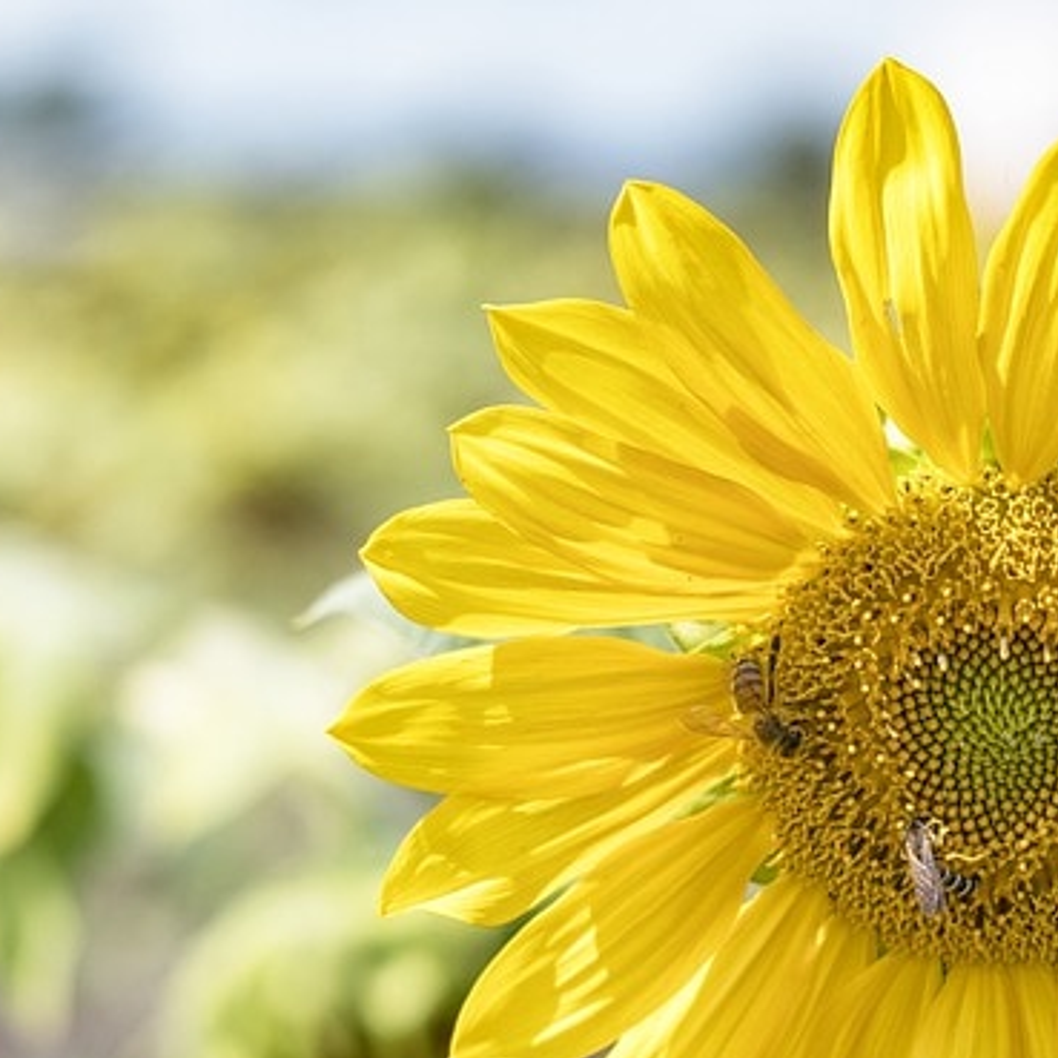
What's the distance to the yellow flower seen at (1002, 718) from the camera position, in millimeters? Answer in a sentence. Answer: The yellow flower seen at (1002, 718) sits 512mm from the camera.
Say the depth of the bee seen at (752, 706). Measure in millimeters. Answer in a sentence. Answer: From where the picture was taken, the bee seen at (752, 706) is about 498mm away.
How far off is point (55, 855) from whoever took this picture, in millimeters? Answer in a sentence. Answer: Point (55, 855) lies at roughly 751mm from the camera.
Tell me how far into the scene the flower disc florets seen at (1010, 721) sits, measured from the camera. Measure in millimeters. Answer in a sentence. Answer: Along the camera's viewing axis, the flower disc florets seen at (1010, 721) are 513mm out.
Please give distance of the flower disc florets seen at (1010, 721) from the bee seen at (752, 706). Measure in millimeters. Answer in a sentence. Answer: Measured point to point, the flower disc florets seen at (1010, 721) and the bee seen at (752, 706) are 40mm apart.
depth from camera for point (30, 746)
Measure in millimeters. Answer in a sentence. Answer: From where the picture was taken, point (30, 746) is about 735mm away.
how far away is point (695, 890) from the camera in this shot
Measure in millimeters. Answer in a sentence. Answer: The camera's distance to point (695, 890) comes out to 499mm.
How far does the camera sit from point (663, 993), in millimeters? Answer in a sentence. Answer: The z-distance from the camera to point (663, 993) is 489mm.
